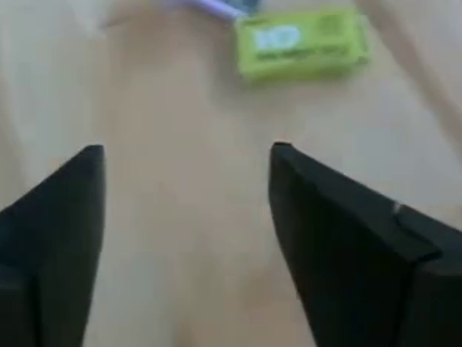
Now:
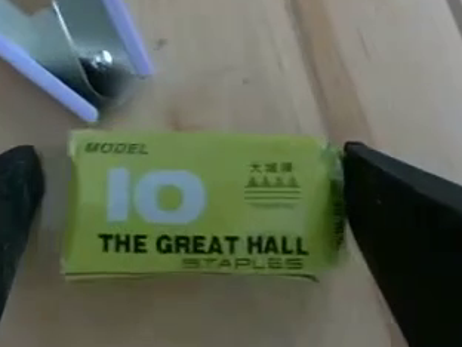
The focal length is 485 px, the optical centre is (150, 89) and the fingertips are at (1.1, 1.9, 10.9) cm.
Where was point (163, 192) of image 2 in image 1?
[280, 35]
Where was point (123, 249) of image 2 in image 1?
[267, 59]
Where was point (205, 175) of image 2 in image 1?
[298, 26]
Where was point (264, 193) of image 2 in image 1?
[327, 29]
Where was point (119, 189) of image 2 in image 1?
[260, 37]
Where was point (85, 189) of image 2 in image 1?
[244, 40]
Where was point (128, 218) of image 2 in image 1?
[266, 47]
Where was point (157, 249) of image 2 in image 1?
[282, 57]
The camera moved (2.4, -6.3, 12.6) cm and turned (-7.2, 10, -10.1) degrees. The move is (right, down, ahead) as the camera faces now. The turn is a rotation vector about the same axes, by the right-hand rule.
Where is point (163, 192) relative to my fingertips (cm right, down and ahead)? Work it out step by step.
In image 1: (280, 35)
Lens distortion: small
Corrected for the turn = (280, 35) rotated by (7.2, -10, 10.1) degrees = (207, -9)
Disparity in y = -9 - 192 = -201 px
Pixels from centre = -9 - 89 = -98 px
Depth = (focal length · move down - pixels from centre · move ahead) / disparity = (485 · (-6.3) - (-98) · 12.6) / (-201) = (-3055.5 - (-1234.8)) / (-201) = -1820.7 / (-201) = 9.1 cm
Right of the camera = (x - centre x) · depth / focal length = (163 - 150) · 9.1 / 485 = 0.2 cm
Down from the camera = (y - centre y) · depth / focal length = (192 - 89) · 9.1 / 485 = 1.9 cm
Offset = (right, down, depth) - fingertips = (0.2, 1.9, 9.1) - (1.1, 1.9, 10.9) = (-0.9, 0.0, -1.8) cm
Would closing now pinch that exact spot? yes
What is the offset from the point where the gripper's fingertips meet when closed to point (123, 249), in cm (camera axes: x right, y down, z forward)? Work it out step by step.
In image 1: (267, 59)
Lens distortion: small
Corrected for the turn = (267, 59) rotated by (7.2, -10, 10.1) degrees = (190, 12)
Disparity in y = 12 - 249 = -237 px
Pixels from centre = 12 - 89 = -77 px
Depth = (focal length · move down - pixels from centre · move ahead) / disparity = (485 · (-6.3) - (-77) · 12.6) / (-237) = (-3055.5 - (-970.2)) / (-237) = -2085.3 / (-237) = 8.8 cm
Right of the camera = (x - centre x) · depth / focal length = (123 - 150) · 8.8 / 485 = -0.5 cm
Down from the camera = (y - centre y) · depth / focal length = (249 - 89) · 8.8 / 485 = 2.9 cm
Offset = (right, down, depth) - fingertips = (-0.5, 2.9, 8.8) - (1.1, 1.9, 10.9) = (-1.6, 1.0, -2.1) cm
Would closing now pinch that exact spot? yes
